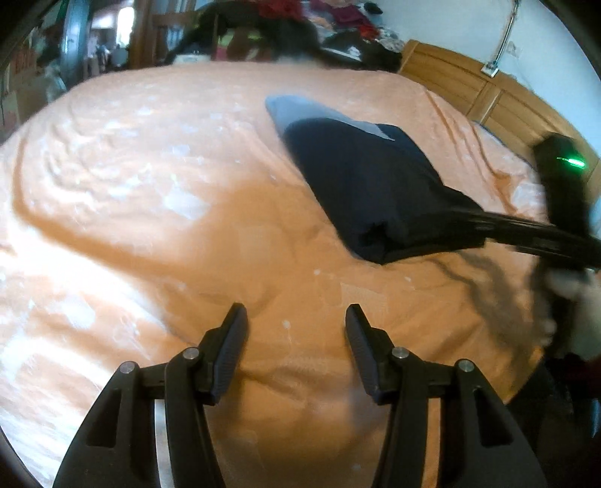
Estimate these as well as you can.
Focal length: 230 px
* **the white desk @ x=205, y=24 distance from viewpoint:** no white desk in this image
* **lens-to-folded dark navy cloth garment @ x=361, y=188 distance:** 215 mm
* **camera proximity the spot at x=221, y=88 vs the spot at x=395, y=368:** the spot at x=395, y=368
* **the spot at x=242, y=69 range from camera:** 677 mm
